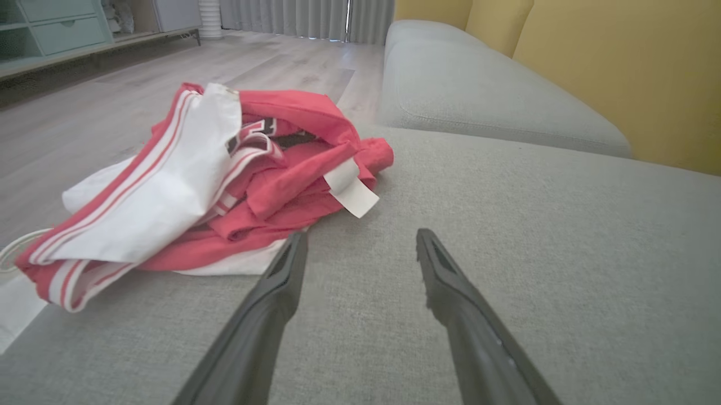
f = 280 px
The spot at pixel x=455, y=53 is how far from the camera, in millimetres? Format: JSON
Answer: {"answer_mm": 999}
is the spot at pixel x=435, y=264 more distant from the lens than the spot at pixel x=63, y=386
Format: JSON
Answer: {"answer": false}
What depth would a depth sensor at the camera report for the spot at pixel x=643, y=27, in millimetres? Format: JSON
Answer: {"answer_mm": 630}
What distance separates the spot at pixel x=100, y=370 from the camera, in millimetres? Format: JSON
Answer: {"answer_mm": 146}
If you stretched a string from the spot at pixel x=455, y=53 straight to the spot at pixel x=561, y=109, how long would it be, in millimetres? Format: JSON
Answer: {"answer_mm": 530}
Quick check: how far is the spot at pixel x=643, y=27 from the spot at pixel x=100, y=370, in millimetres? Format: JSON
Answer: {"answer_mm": 1125}
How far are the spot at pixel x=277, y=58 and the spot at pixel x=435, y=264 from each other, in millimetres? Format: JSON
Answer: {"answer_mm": 2723}
